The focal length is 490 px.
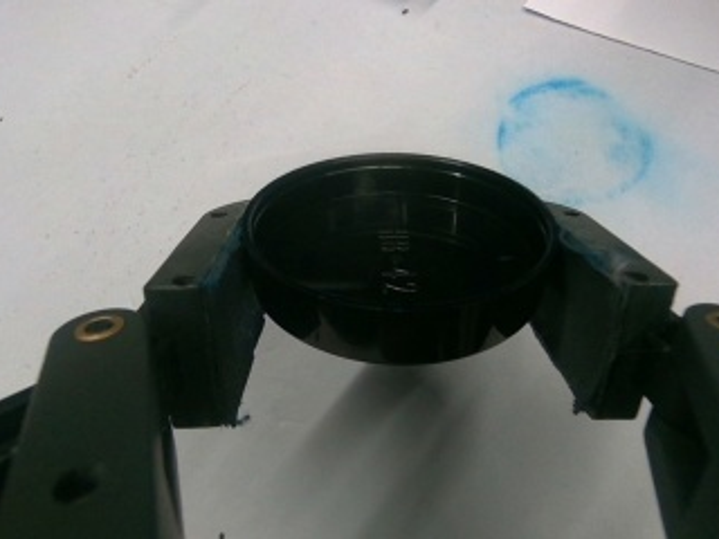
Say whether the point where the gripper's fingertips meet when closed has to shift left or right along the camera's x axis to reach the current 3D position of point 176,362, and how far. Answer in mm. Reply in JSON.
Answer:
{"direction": "left", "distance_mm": 35}

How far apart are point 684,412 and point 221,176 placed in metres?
0.147

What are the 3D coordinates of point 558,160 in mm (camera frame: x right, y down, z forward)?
(62, -34, 151)

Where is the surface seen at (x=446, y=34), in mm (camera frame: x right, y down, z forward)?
(32, -87, 180)

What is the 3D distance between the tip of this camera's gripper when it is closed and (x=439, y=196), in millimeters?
17

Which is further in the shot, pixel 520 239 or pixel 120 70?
pixel 120 70

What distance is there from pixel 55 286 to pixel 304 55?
121mm

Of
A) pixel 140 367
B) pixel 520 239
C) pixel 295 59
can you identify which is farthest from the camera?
pixel 295 59

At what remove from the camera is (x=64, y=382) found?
0.063m

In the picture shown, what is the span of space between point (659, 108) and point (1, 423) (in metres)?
0.182

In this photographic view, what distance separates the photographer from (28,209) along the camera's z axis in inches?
6.93

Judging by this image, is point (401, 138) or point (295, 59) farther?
point (295, 59)

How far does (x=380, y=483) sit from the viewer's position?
120mm

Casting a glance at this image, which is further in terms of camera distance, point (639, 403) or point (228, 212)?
point (228, 212)

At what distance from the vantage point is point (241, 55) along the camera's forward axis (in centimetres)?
19.3

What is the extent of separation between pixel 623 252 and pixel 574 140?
0.082 metres

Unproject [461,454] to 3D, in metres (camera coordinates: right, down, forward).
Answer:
(0.025, 0.046, 0.120)

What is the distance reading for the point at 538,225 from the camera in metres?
0.096

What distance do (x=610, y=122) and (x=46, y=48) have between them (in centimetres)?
23.1

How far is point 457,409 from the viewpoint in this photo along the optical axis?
0.125m

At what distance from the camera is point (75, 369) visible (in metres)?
0.065

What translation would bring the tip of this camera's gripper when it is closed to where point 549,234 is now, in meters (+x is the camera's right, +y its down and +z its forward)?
(0.030, -0.002, -0.016)

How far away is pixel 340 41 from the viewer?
187 millimetres

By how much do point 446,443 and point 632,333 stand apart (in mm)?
62

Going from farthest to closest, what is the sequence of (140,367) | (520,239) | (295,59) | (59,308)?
(295,59) → (59,308) → (520,239) → (140,367)

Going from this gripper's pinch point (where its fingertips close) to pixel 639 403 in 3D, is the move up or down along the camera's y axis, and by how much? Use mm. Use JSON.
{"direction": "down", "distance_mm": 27}

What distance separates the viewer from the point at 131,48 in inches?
8.08
